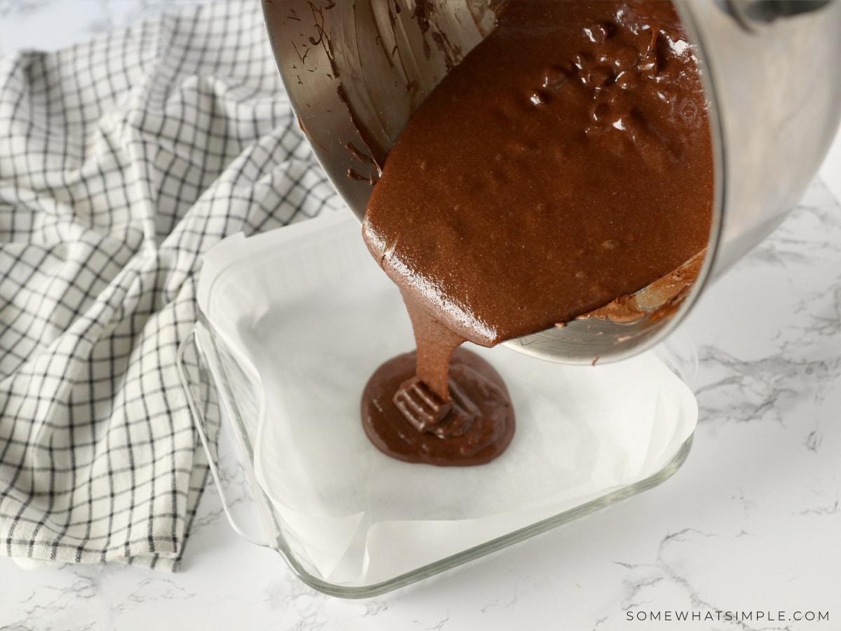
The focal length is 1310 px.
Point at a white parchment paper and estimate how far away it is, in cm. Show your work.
Location: (371, 491)
Edge pixels: (202, 310), (643, 478)
Apparent size = sqrt((643 - 202)^2 + (478 - 310)^2) = 472 px
True size: about 24.5 cm
Depth = focal length * true size / apparent size = 1310 * 24.5 / 472 = 68.0 cm
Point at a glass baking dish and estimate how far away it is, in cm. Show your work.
Location: (249, 419)
Edge pixels: (182, 348), (653, 486)
Apparent size = sqrt((653 - 182)^2 + (486 - 348)^2) = 491 px
True size: about 24.9 cm
Depth = focal length * true size / apparent size = 1310 * 24.9 / 491 = 66.4 cm
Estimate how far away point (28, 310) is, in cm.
73.1
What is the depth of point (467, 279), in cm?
56.3
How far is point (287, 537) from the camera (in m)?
0.604
